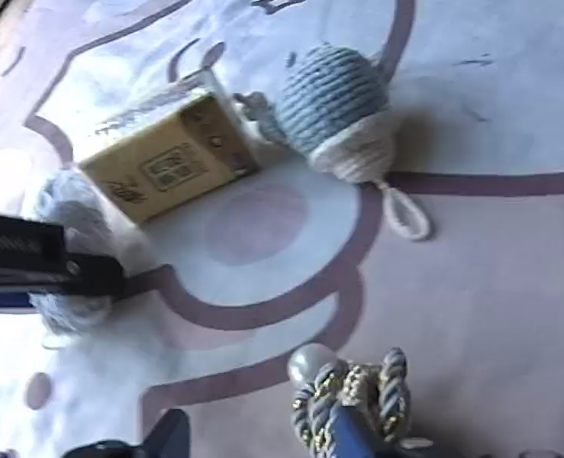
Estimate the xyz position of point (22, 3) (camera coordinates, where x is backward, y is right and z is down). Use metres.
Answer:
(-0.649, -0.333, -0.302)

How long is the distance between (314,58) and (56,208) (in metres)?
0.14

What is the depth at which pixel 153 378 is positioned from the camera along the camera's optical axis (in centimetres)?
24.3

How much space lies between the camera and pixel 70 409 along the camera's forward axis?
0.25 m

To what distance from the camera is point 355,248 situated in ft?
0.79

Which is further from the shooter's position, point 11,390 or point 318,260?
point 11,390

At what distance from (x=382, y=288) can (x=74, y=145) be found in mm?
224

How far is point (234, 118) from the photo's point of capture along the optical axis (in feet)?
0.85

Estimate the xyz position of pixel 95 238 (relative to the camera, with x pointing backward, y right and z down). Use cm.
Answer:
(-26.0, -8.8, 0.4)

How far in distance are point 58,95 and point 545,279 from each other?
34.1cm

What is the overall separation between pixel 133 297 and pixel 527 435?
187 millimetres

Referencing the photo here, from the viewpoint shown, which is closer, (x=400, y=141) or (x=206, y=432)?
(x=206, y=432)

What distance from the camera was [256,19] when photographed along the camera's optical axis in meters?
0.34

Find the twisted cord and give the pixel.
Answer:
[326, 414]

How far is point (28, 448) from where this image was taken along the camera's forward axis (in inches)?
9.83

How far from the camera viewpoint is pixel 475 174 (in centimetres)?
23.9

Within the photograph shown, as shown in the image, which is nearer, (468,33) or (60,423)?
(60,423)

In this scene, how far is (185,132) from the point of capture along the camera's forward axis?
250 millimetres
